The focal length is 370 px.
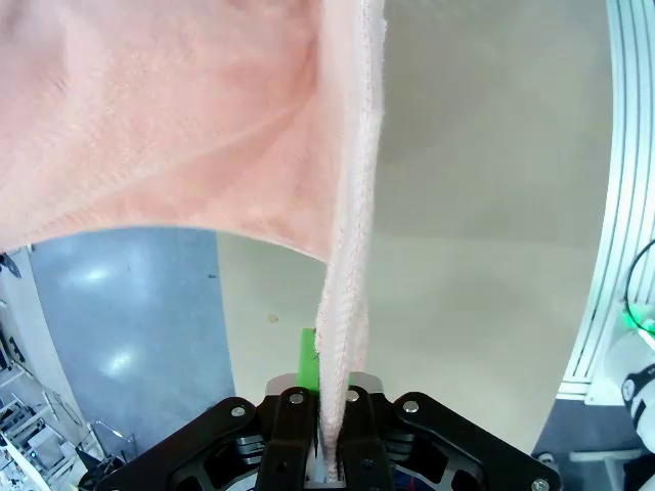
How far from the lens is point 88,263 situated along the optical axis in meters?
2.147

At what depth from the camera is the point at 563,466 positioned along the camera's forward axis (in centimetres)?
149.4

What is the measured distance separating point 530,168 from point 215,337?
5.914 ft

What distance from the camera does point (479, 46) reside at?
1.311ft

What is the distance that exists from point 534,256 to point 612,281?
10.43 inches

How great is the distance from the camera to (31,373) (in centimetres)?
332.2

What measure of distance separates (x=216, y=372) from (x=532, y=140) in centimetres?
200.9

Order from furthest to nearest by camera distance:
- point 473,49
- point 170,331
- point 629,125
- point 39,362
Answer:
point 39,362
point 170,331
point 629,125
point 473,49

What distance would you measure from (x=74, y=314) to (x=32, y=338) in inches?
51.28

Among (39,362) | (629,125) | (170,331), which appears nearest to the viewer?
(629,125)

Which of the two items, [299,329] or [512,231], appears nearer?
[512,231]

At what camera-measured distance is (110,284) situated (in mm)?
2116

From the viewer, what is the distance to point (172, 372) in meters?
2.152

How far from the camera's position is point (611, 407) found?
4.442 ft

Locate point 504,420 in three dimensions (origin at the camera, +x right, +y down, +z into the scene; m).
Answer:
(0.306, 0.292, 0.544)

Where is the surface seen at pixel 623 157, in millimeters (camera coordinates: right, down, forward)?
(513, -163, 479)

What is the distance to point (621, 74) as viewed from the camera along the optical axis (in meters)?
0.434

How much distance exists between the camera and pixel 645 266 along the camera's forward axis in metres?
0.511

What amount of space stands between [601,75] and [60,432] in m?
5.600

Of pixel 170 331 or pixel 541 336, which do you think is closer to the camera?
pixel 541 336

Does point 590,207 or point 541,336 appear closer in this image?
point 590,207

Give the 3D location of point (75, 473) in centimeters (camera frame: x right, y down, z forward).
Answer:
(-302.5, 266.7, 313.8)

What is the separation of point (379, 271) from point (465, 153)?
207 millimetres
